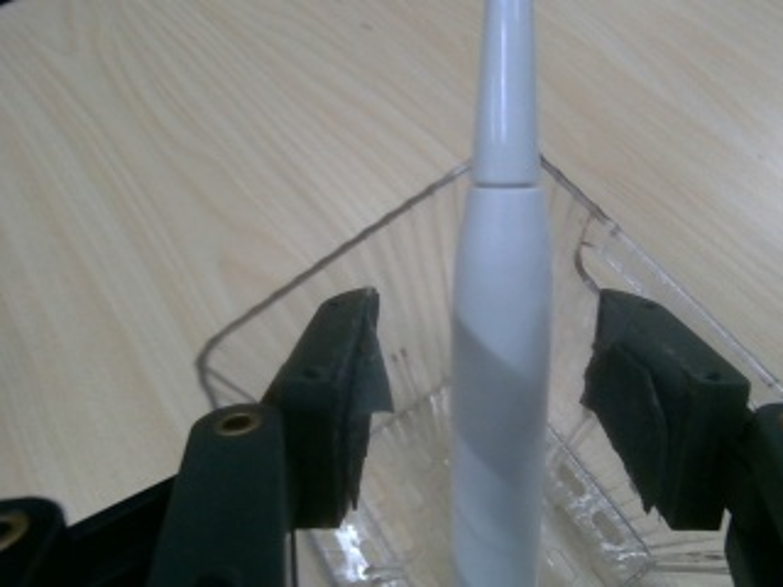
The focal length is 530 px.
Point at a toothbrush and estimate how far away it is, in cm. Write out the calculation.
Position in the image: (500, 297)
Endpoints: (453, 293), (549, 293)
Size in pixels = 549 - 453 = 96 px
True size ≈ 2.0 cm
Depth = focal length × true size / size in pixels = 530 × 2.0 / 96 = 11.0 cm
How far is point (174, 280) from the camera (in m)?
0.249
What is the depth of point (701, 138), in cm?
27.2
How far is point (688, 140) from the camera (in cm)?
27.2
